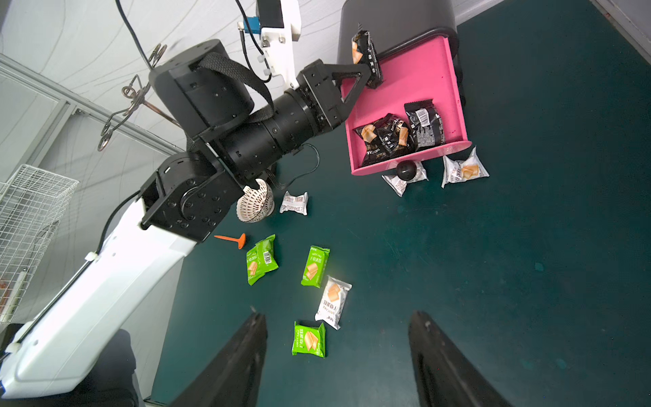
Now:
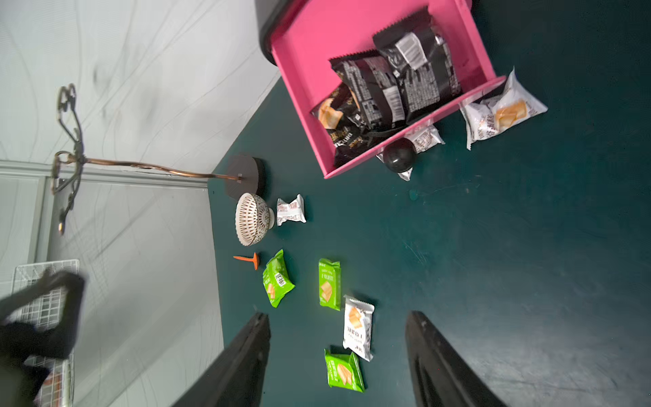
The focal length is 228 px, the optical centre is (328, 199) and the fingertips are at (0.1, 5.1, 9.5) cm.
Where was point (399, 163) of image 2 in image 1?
[405, 173]
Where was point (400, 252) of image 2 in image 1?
[381, 247]
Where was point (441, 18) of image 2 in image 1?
[440, 107]
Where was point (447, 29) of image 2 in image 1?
[443, 112]
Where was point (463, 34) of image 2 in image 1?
[454, 116]
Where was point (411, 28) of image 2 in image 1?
[424, 106]
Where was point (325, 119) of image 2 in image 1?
[365, 135]
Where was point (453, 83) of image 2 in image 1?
[442, 138]
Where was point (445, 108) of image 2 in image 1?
[439, 149]
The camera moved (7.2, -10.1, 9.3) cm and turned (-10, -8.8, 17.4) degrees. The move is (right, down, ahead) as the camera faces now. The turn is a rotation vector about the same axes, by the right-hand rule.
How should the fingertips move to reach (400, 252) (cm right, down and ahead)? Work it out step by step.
Match in image 1: (381, 247)
Lens distortion: small
Without the rotation = (381, 247) rotated by (10, 8.8, -17.4) degrees = (425, 184)
Parallax in y = 184 − 252 = -68 px
Pixels from centre = 184 − 199 = -15 px
Depth = (focal length × move down − pixels from centre × move ahead) / parallax = (228 × (-10.1) − (-15) × 9.3) / (-68) = (-2302.8 − (-139.5)) / (-68) = -2163.3 / (-68) = 31.8 cm
Right of the camera ≈ 9.9 cm
Down from the camera ≈ 6.8 cm
Offset = (right, down, depth) − fingertips = (9.9, 6.8, 31.8) − (0.1, 5.1, 9.5) = (9.8, 1.7, 22.3) cm
Between the fingers? no
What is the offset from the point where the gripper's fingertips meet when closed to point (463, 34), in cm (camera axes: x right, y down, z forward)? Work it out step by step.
Match in image 1: (454, 116)
Lens distortion: small
Without the rotation = (454, 116) rotated by (10, 8.8, -17.4) degrees = (475, 7)
Parallax in y = 7 − 34 = -27 px
Pixels from centre = 7 − 199 = -192 px
Depth = (focal length × move down − pixels from centre × move ahead) / parallax = (228 × (-10.1) − (-192) × 9.3) / (-27) = (-2302.8 − (-1785.6)) / (-27) = -517.2 / (-27) = 19.2 cm
Right of the camera ≈ 11.4 cm
Down from the camera ≈ -13.0 cm
Offset = (right, down, depth) − fingertips = (11.4, -13.0, 19.2) − (0.1, 5.1, 9.5) = (11.3, -18.1, 9.7) cm
Between the fingers? no
